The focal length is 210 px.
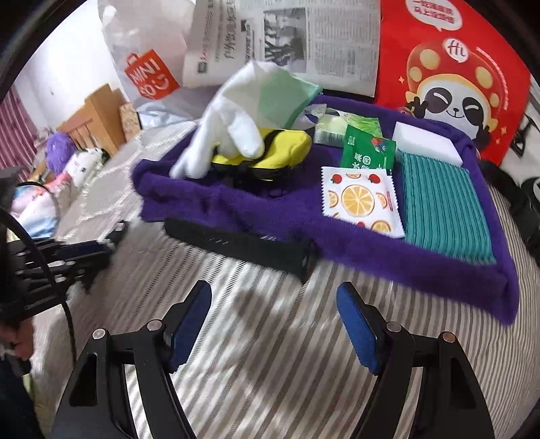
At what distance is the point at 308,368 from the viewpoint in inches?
4.10

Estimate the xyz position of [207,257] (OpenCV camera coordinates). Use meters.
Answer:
(-0.053, 0.021, 0.156)

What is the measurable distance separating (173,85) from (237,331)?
1.114 feet

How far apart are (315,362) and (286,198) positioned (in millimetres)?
127

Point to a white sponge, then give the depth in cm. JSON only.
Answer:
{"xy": [425, 142], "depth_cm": 16.6}

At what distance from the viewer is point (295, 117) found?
0.710 ft

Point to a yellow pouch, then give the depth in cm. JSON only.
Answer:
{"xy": [290, 145], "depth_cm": 16.3}

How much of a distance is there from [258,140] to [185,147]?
0.092 metres

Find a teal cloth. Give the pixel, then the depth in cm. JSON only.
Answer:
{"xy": [442, 209], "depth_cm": 12.7}

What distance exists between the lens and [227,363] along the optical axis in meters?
0.110

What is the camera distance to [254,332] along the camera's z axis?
0.121 m

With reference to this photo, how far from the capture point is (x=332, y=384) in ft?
0.315

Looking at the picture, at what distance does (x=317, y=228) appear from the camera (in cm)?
12.1

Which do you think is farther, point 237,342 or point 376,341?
point 237,342

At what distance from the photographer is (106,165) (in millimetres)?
287

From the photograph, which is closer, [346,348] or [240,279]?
[346,348]

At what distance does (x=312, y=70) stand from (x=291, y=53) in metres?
0.039

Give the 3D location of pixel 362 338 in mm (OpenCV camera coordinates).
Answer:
(38, 47, 75)

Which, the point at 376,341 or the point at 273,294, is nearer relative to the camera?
the point at 376,341

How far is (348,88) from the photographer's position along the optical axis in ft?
0.707
